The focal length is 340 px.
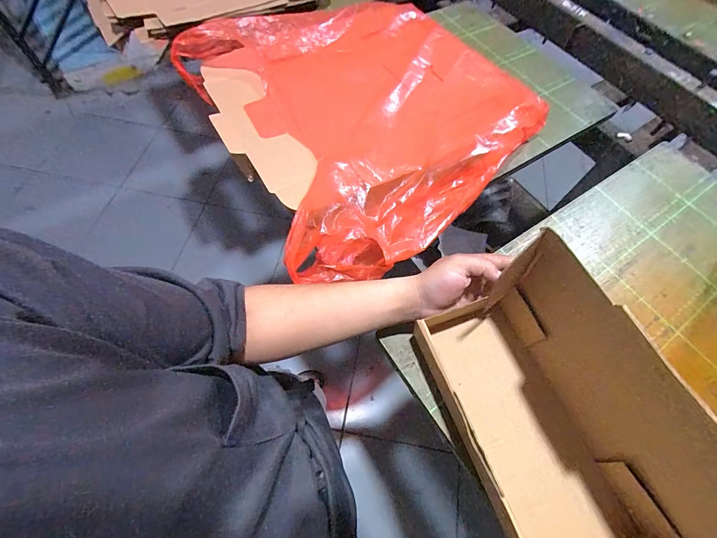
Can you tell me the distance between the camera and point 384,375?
120.7cm

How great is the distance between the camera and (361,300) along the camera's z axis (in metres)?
0.330

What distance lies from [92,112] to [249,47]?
6.607 ft

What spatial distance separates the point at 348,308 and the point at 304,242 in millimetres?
89

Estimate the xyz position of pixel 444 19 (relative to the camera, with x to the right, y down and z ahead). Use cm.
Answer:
(16.2, -47.1, 61.6)

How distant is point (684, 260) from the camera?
43.2 centimetres

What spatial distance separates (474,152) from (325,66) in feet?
0.857

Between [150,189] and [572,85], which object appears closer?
[572,85]

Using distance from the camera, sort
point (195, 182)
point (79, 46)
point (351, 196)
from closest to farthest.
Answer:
point (351, 196), point (195, 182), point (79, 46)

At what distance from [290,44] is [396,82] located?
17.0 centimetres

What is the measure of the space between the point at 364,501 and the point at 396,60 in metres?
1.192

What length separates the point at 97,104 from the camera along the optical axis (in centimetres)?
186.3

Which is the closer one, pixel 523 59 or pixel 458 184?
pixel 458 184

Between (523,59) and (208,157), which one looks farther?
(208,157)

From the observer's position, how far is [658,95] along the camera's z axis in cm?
57.0

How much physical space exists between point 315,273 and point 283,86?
277 mm

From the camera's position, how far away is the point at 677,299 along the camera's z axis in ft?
1.334

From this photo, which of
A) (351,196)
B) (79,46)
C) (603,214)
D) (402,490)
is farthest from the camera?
(79,46)

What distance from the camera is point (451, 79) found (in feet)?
1.597

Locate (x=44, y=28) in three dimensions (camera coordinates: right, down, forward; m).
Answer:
(-1.741, -1.337, 1.875)

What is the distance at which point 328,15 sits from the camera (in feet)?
1.749

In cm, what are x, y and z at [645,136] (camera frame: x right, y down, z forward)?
(53.4, -24.6, 60.6)

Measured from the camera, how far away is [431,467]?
3.550 ft
